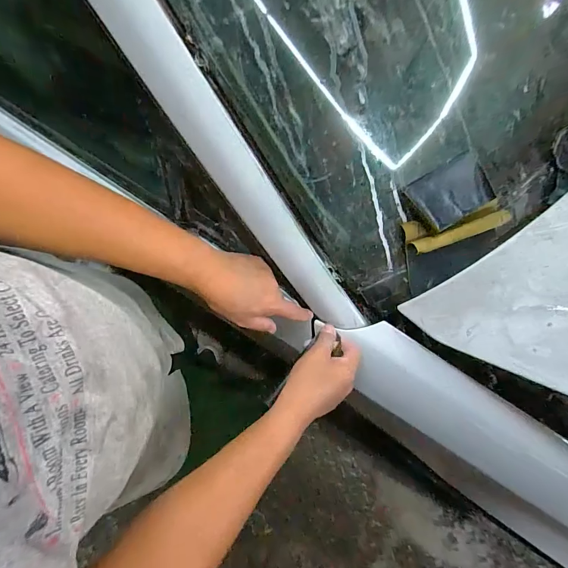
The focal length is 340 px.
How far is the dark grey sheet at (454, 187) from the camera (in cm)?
44.1
